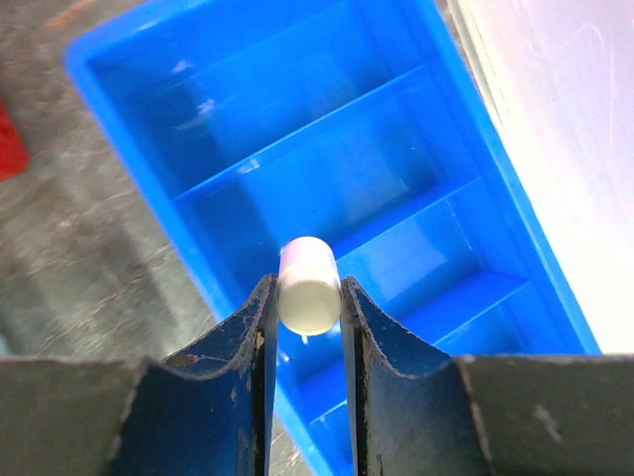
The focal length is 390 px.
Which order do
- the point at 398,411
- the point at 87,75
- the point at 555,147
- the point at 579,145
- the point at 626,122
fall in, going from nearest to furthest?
the point at 398,411, the point at 87,75, the point at 626,122, the point at 579,145, the point at 555,147

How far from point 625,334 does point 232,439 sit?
41.5 cm

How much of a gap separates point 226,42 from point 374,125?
123 millimetres

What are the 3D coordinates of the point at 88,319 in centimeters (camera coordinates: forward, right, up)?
(28.2, -16.6, -5.9)

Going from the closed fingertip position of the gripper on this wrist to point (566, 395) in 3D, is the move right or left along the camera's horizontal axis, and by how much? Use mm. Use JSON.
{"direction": "right", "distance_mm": 24}

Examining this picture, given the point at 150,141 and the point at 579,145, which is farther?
the point at 579,145

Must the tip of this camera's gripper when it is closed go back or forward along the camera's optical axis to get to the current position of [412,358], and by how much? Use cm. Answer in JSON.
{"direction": "back", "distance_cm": 7.4}

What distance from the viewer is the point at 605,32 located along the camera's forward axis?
25.3 cm

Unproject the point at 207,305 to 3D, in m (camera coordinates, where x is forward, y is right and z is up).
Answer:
(0.296, -0.082, -0.051)

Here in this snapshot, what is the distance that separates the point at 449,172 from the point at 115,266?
257mm

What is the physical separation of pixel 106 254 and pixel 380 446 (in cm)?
27.1

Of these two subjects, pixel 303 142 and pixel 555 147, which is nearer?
pixel 303 142

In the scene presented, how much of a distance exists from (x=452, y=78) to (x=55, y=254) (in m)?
0.29

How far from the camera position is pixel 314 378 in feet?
0.98

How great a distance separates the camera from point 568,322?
9.89 inches

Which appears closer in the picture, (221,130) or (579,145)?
(221,130)

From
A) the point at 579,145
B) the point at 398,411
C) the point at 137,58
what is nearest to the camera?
the point at 398,411

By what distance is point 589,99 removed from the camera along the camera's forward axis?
0.926 ft

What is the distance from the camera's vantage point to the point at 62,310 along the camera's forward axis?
0.915ft

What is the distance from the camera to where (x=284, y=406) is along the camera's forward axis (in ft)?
0.72

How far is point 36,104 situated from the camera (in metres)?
0.27

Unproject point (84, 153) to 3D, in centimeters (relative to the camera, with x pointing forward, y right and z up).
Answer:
(27.6, -16.6, 6.2)

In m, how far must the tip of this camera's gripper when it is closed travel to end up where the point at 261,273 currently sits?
0.15

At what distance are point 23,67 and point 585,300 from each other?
489 millimetres

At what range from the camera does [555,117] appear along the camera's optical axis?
0.31 m

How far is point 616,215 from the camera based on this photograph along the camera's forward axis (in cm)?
30.3

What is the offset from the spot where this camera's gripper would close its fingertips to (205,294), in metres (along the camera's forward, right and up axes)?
(0.061, -0.057, -0.012)
